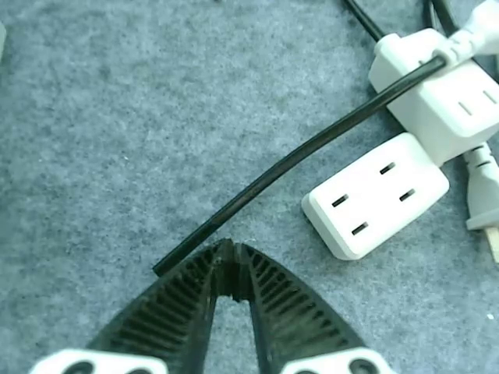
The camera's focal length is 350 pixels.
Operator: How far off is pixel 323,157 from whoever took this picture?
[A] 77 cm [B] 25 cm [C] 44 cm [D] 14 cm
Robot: D
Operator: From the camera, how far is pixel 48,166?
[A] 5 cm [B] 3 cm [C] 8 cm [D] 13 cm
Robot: D
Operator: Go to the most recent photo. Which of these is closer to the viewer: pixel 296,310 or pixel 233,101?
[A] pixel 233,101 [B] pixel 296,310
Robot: B
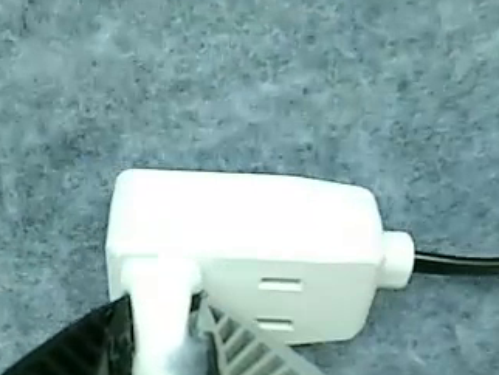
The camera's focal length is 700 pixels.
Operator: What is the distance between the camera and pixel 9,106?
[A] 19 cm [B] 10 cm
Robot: A
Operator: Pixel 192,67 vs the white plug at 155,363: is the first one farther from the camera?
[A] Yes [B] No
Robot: A
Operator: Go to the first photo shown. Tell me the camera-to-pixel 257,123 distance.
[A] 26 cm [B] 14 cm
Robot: B
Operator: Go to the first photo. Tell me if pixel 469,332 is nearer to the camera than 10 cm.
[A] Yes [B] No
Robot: B
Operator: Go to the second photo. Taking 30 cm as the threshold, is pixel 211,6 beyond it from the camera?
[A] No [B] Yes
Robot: A
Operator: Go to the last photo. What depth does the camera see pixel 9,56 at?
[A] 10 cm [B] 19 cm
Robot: B
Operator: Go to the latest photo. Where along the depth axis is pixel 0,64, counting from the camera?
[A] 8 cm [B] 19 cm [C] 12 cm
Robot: B
